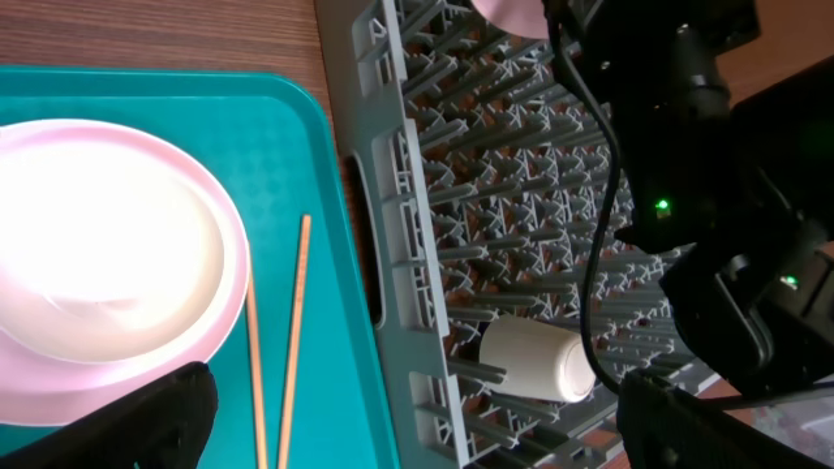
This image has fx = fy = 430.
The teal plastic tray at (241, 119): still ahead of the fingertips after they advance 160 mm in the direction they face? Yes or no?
Yes.
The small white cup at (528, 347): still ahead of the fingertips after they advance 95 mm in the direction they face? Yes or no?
Yes.
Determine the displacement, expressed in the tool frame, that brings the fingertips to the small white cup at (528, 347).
Shift 97 mm right, 178 mm down and 218 mm forward.
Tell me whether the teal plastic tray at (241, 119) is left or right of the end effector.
Hmm, left.
